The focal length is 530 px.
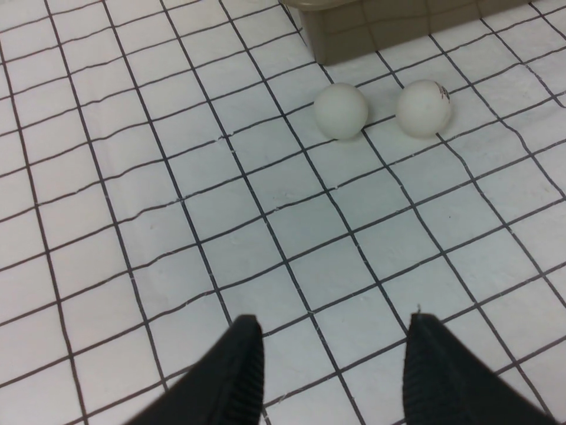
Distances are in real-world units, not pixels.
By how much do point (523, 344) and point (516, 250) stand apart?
0.208 feet

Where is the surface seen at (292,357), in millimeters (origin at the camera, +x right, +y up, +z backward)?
(6, -88, -321)

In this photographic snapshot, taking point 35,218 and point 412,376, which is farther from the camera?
point 35,218

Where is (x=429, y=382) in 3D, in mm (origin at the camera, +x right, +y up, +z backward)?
(26, -31, -94)

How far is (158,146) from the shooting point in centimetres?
41.9

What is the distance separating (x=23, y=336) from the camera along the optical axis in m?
0.349

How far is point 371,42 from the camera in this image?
0.430 meters

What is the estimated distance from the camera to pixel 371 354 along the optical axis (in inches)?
12.50

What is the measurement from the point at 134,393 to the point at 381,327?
0.500 feet

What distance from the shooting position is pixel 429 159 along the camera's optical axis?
1.266 feet

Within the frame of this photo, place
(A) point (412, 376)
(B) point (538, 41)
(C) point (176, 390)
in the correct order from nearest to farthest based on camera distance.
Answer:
1. (C) point (176, 390)
2. (A) point (412, 376)
3. (B) point (538, 41)

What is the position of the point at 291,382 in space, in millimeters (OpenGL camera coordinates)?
(5, -101, -314)

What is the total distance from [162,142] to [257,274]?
13.9 cm

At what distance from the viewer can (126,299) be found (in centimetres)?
35.3

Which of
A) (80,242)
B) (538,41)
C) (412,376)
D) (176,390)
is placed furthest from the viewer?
(538,41)

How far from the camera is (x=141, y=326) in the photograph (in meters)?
0.343

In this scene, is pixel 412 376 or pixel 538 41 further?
pixel 538 41

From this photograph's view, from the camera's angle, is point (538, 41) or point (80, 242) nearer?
point (80, 242)

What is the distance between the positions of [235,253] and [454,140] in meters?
0.182

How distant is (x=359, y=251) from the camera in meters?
0.354

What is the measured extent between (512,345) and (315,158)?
186 mm

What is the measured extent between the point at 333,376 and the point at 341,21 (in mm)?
248

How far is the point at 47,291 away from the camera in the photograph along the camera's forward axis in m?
0.363
